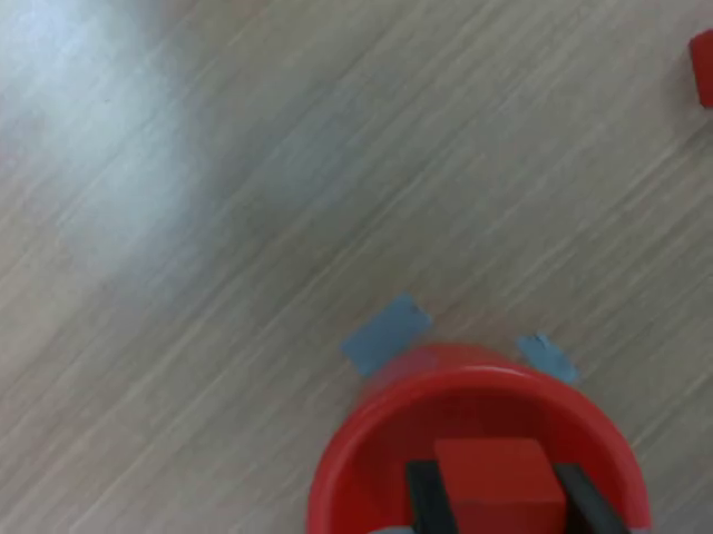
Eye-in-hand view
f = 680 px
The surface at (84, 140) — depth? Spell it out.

twenty-six centimetres

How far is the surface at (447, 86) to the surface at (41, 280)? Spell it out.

seventeen centimetres

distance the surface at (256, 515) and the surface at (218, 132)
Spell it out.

fifteen centimetres

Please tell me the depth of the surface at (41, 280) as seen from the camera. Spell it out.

twenty-six centimetres

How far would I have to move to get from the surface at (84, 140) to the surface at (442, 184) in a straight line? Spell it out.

fourteen centimetres

